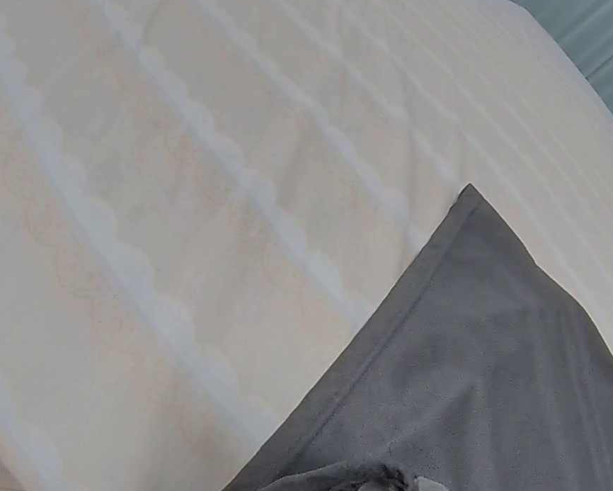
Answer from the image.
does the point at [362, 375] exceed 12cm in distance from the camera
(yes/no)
yes

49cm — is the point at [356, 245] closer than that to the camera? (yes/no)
yes

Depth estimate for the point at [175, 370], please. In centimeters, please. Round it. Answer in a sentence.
The estimated depth of the point at [175, 370] from the camera is 15cm.

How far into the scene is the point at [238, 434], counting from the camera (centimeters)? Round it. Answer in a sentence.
The point at [238, 434] is at a depth of 14cm.

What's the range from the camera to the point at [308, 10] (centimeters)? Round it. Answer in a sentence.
The point at [308, 10] sits 33cm from the camera.

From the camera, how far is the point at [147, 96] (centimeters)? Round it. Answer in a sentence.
In camera coordinates, the point at [147, 96] has a depth of 21cm.

